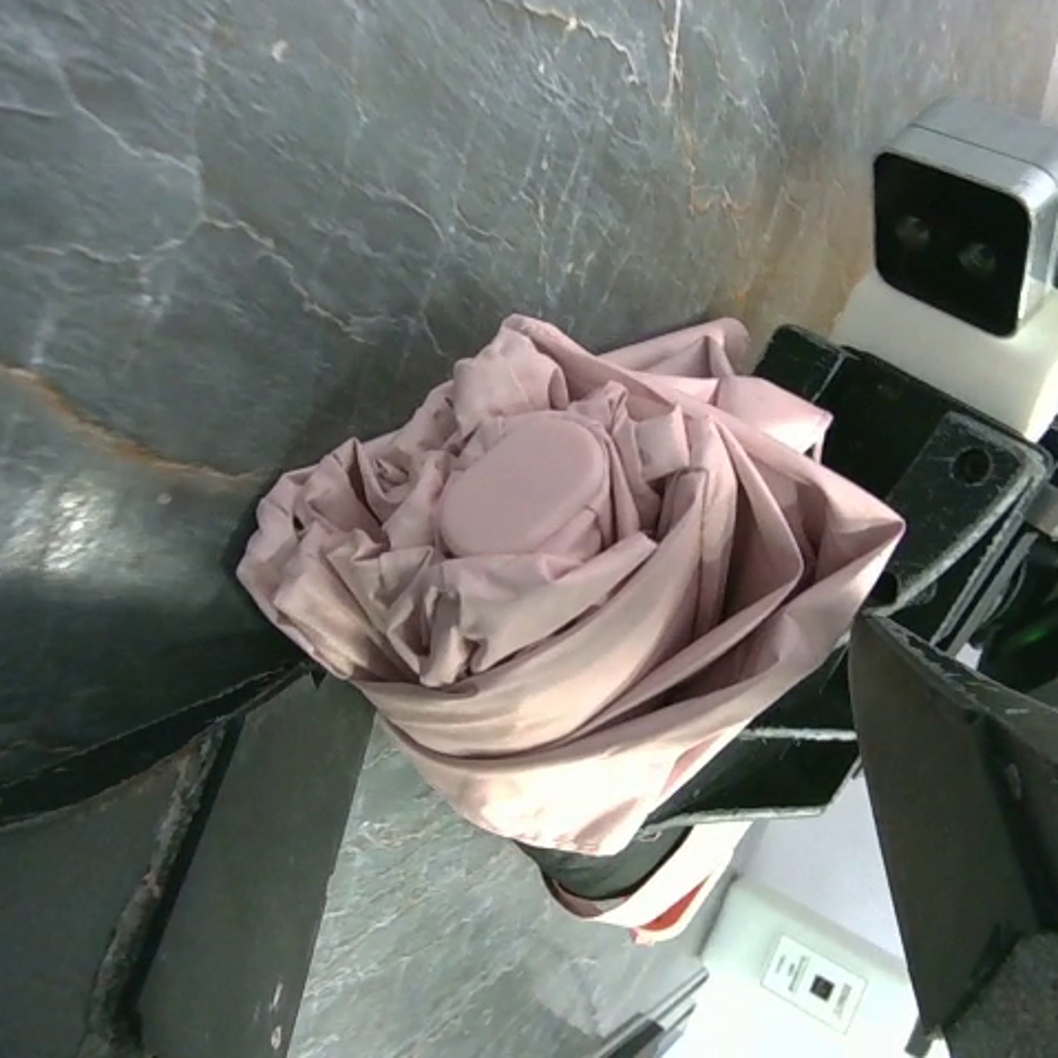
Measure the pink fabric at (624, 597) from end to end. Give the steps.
Physical size ≈ 6.8 cm
Edge pixels: (434, 392), (743, 725)
Size in the image = √((743 − 434)² + (725 − 392)²) = 454 px
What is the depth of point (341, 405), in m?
0.126
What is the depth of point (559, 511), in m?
0.112
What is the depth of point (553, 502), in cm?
11.2
